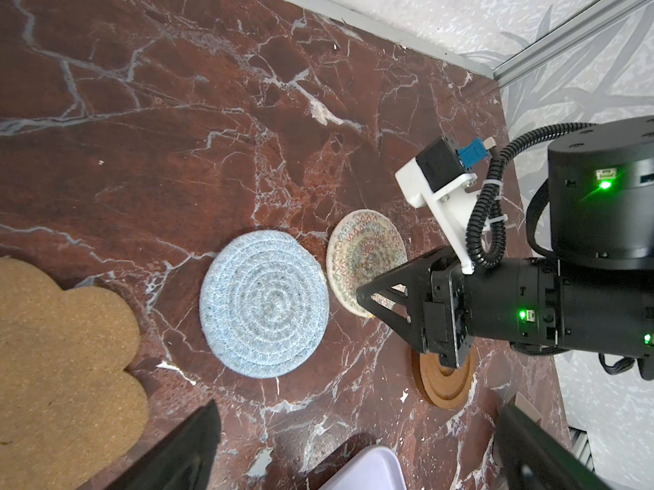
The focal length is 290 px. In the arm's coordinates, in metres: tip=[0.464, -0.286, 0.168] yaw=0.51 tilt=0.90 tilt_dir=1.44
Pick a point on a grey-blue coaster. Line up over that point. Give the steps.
Grey-blue coaster: pixel (265, 299)
Going straight down, the gripper lands at: (230, 369)
Error right in the image: about 0.022 m
Error up in the image: about 0.049 m
Image right, in the arm's axes = (cos(yaw), sin(yaw)) = (cos(0.51), sin(0.51)) = (0.873, 0.488)
Image up, in the arm's axes = (-sin(yaw), cos(yaw)) = (-0.488, 0.873)
Move = error right * image right + error up * image up = 0.022 * (0.873, 0.488) + 0.049 * (-0.488, 0.873) = (-0.005, 0.054) m
New position = tip + move = (0.464, -0.286) + (-0.005, 0.054) = (0.459, -0.232) m
Distance to move = sqrt((-0.005)^2 + 0.054^2) = 0.054 m
Lined up to begin with (within 0.02 m)? 0.054 >= 0.02, so no
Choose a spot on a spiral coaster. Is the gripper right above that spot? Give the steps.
Spiral coaster: pixel (365, 248)
Going straight down, the gripper lands at: (230, 369)
Error right in the image: about 0.122 m
Error up in the image: about 0.102 m
Image right, in the arm's axes = (cos(yaw), sin(yaw)) = (cos(0.51), sin(0.51)) = (0.873, 0.488)
Image up, in the arm's axes = (-sin(yaw), cos(yaw)) = (-0.488, 0.873)
Move = error right * image right + error up * image up = 0.122 * (0.873, 0.488) + 0.102 * (-0.488, 0.873) = (0.057, 0.149) m
New position = tip + move = (0.464, -0.286) + (0.057, 0.149) = (0.521, -0.137) m
Distance to move = sqrt(0.057^2 + 0.149^2) = 0.160 m
Lined up (within 0.02 m)? 0.160 >= 0.02, so no
